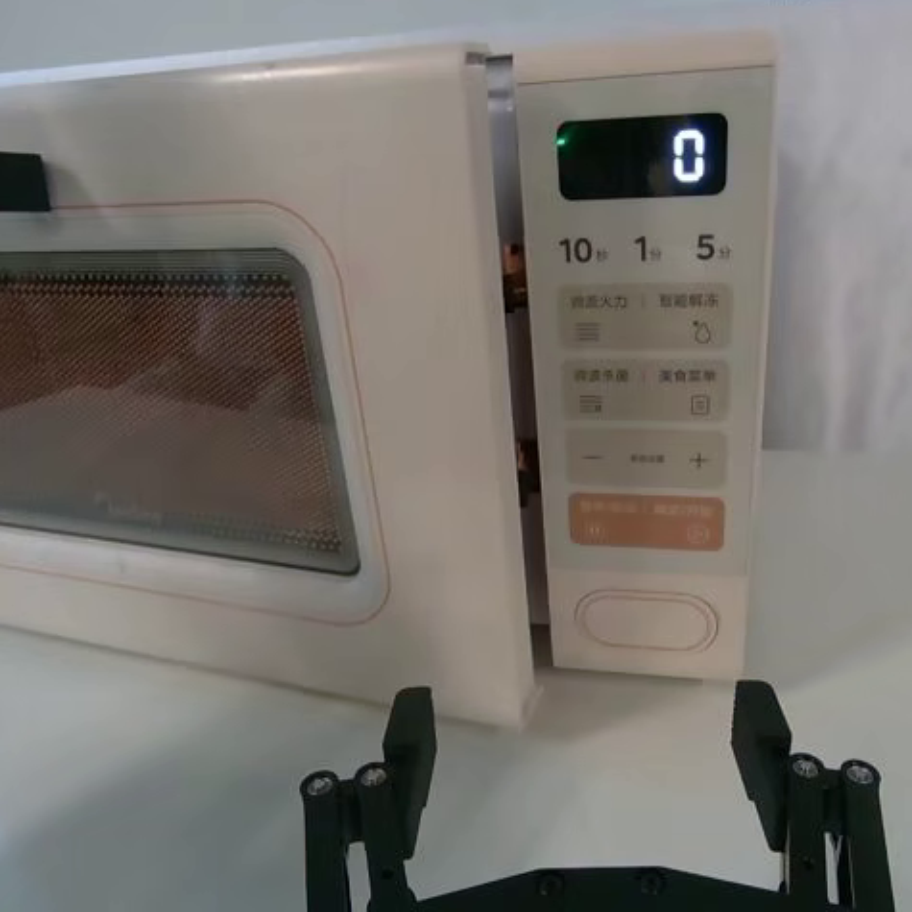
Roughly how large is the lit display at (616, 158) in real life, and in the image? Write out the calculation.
Actual size ~ 5.3 cm
Endpoints: (557, 162), (727, 152)
Size in pixels = sqrt((727 - 557)**2 + (162 - 152)**2) = 170 px
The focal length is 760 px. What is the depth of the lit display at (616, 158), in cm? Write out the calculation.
Distance = focal length * actual size / size in pixels = 760 * 5.3 / 170 = 23.7 cm
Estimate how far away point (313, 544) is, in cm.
28.9
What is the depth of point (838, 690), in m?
0.324
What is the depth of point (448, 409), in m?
0.239
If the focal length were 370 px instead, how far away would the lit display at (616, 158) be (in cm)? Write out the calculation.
Distance = focal length * actual size / size in pixels = 370 * 5.3 / 170 = 11.5 cm
